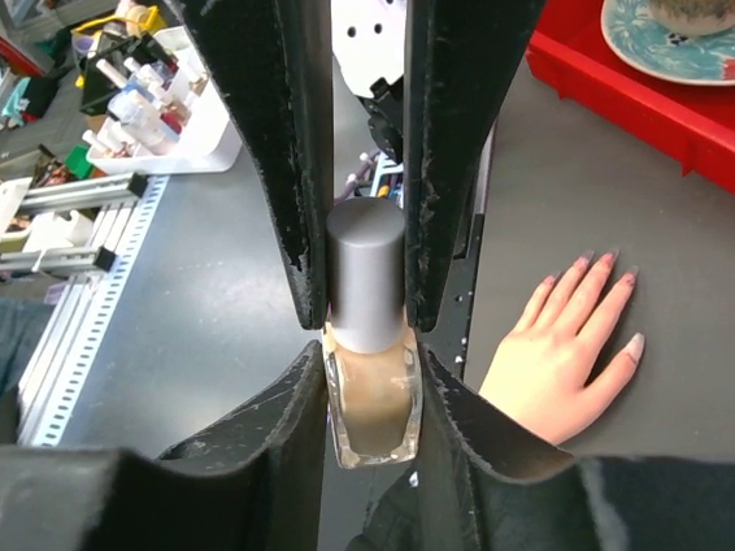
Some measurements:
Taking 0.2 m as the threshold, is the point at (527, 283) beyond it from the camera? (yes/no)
Yes
